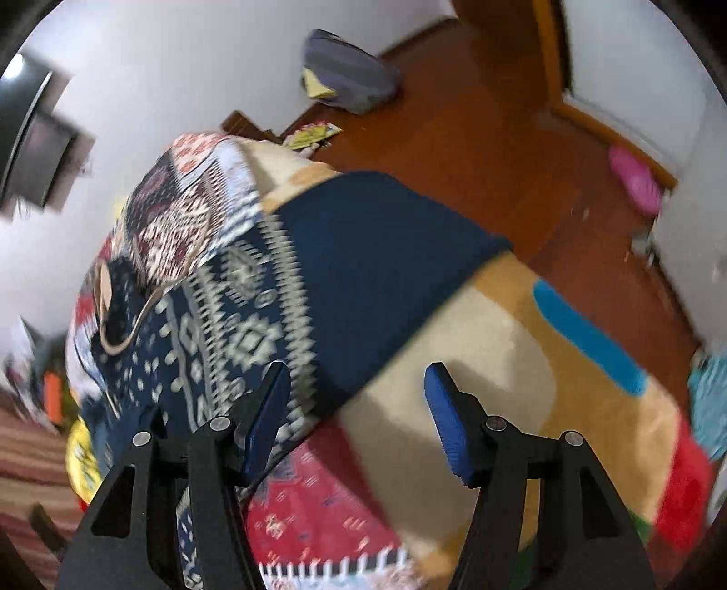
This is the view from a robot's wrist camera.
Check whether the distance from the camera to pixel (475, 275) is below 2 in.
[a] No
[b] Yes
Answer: [a] No
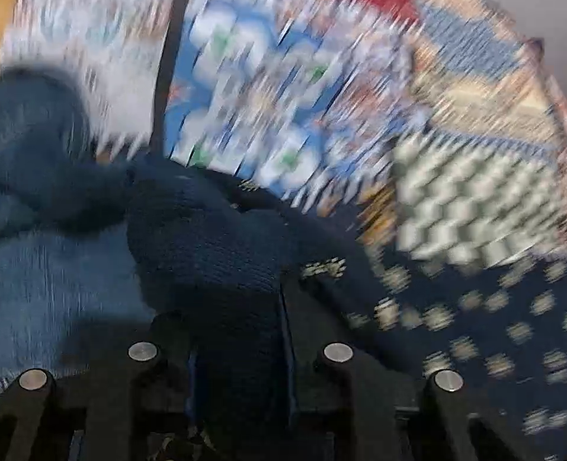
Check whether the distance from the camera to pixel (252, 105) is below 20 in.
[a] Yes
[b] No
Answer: [a] Yes
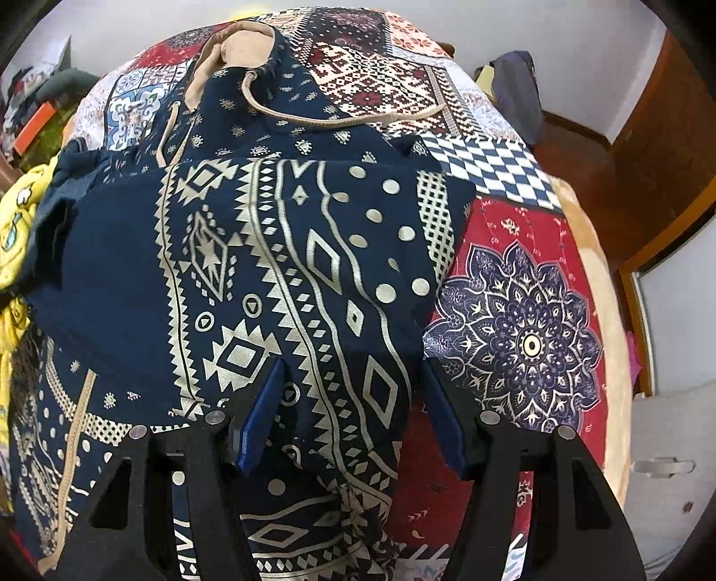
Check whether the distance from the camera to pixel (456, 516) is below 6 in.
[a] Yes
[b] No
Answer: [a] Yes
